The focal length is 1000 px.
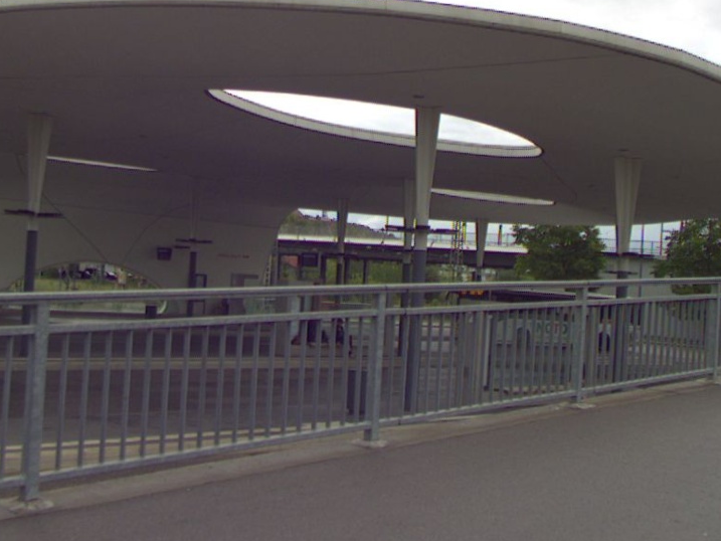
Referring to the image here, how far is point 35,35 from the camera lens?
19442mm

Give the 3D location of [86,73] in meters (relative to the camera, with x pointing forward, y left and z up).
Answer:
(21.29, 6.02, 4.17)

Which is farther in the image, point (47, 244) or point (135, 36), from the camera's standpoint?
point (47, 244)

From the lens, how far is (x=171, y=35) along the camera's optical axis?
1891cm

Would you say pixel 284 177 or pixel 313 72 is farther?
pixel 284 177

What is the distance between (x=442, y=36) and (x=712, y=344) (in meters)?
10.2

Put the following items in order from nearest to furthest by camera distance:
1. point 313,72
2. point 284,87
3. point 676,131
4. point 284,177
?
1. point 313,72
2. point 284,87
3. point 676,131
4. point 284,177

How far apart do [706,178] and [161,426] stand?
24200mm

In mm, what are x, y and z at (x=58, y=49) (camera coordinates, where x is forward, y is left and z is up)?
(20010, 6259, 4409)

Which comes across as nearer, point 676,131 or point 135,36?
point 135,36

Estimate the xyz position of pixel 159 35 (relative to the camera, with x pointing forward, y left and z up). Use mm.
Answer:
(18924, 3896, 4394)

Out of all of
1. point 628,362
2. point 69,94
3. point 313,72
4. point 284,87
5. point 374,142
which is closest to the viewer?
point 628,362

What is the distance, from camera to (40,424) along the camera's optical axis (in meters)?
16.4

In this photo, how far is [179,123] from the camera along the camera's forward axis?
29.1 meters

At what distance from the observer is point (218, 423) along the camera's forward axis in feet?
59.3

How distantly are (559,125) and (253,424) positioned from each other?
11701 millimetres

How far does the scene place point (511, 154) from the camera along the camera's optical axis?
36330 millimetres

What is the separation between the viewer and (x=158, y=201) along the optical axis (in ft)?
179

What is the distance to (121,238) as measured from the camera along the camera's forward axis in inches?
2096

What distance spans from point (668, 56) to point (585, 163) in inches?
576

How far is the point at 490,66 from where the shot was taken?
20354mm

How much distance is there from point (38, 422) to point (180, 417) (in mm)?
2770

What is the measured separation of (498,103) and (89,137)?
1533cm
